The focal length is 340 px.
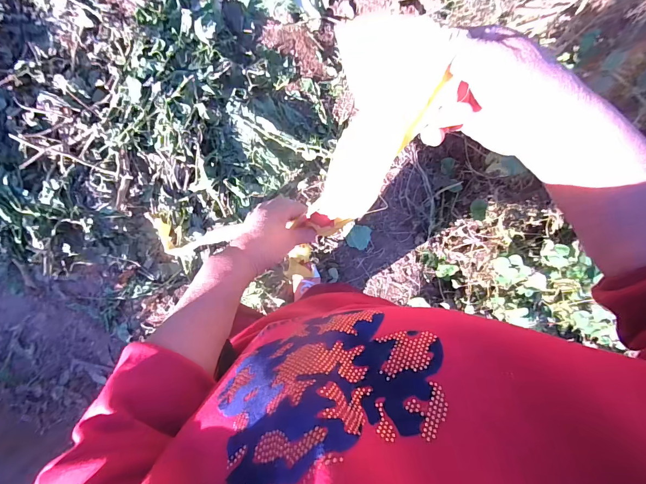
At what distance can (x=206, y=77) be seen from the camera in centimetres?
112.8

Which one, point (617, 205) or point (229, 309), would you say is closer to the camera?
point (617, 205)

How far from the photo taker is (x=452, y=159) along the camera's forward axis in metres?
1.228

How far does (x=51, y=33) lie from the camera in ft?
3.724

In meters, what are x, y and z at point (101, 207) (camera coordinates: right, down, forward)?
(-0.724, -0.113, 1.098)

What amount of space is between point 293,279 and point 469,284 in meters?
0.645

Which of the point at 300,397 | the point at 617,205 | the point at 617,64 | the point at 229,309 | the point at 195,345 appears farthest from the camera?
the point at 617,64

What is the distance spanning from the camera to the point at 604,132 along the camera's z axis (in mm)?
240

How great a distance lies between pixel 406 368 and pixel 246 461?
0.335ft

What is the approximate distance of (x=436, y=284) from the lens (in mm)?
1304

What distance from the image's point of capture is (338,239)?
1245mm

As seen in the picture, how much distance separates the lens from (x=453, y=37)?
0.229 metres

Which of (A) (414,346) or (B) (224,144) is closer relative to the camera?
(A) (414,346)

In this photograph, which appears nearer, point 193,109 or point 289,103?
point 193,109

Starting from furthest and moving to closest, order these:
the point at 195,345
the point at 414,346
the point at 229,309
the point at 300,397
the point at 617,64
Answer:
the point at 617,64, the point at 229,309, the point at 195,345, the point at 414,346, the point at 300,397

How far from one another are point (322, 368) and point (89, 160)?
1.216 meters

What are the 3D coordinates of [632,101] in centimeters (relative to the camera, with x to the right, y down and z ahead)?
(91.3, -41.6, 104.7)

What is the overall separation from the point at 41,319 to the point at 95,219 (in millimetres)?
367

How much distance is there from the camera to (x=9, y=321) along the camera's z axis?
3.491ft

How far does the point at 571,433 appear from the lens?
0.158 m

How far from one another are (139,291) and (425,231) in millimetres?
1003

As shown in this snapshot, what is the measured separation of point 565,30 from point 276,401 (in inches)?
53.70

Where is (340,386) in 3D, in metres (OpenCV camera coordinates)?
(0.010, 0.083, 0.196)
